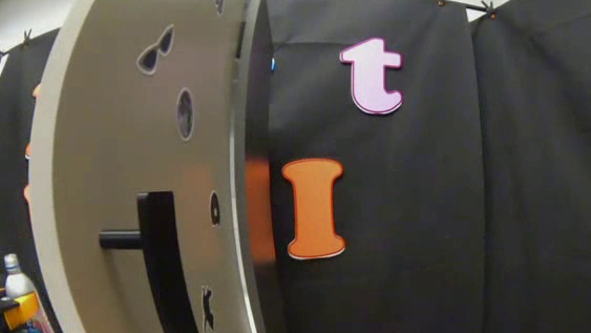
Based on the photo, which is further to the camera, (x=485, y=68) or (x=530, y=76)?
(x=485, y=68)

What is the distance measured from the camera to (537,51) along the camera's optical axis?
815 mm

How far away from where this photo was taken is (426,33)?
1.141m

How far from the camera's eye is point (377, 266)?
101.0 cm

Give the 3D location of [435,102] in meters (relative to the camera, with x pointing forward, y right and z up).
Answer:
(1.083, 0.475, 0.267)

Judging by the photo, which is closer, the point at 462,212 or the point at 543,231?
the point at 543,231

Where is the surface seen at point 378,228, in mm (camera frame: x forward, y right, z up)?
(1027, 262, -225)

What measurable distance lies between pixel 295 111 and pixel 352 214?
0.415 m

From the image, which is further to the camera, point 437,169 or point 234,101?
point 437,169

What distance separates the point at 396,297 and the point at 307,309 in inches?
11.94

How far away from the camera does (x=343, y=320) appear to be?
0.988m

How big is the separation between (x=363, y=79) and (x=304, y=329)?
96.9 centimetres

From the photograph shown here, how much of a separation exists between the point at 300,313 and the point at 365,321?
0.222 meters

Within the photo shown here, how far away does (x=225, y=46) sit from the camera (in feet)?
1.489

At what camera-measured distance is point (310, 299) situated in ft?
3.276

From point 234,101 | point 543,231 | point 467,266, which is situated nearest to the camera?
point 234,101

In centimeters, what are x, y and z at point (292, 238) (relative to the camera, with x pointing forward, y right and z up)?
(102.2, -1.6, -25.1)

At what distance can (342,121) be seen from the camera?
1073 millimetres

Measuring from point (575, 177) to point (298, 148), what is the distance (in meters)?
0.824

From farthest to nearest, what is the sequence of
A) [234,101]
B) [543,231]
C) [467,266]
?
1. [467,266]
2. [543,231]
3. [234,101]

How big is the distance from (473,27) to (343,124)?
748 mm

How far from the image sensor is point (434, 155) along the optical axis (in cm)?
105.3

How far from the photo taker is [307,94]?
1.079 metres
